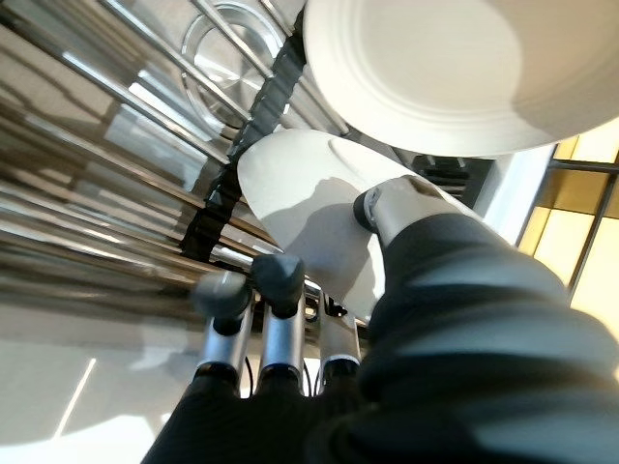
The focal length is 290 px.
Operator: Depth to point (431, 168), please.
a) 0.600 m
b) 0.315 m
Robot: b
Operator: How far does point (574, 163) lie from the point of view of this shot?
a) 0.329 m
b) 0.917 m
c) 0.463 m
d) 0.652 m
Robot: a
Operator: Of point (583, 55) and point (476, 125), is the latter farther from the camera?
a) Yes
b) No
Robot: a
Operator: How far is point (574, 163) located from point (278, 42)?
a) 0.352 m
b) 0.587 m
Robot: a
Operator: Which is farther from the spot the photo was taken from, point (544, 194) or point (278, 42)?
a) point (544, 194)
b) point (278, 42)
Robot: a
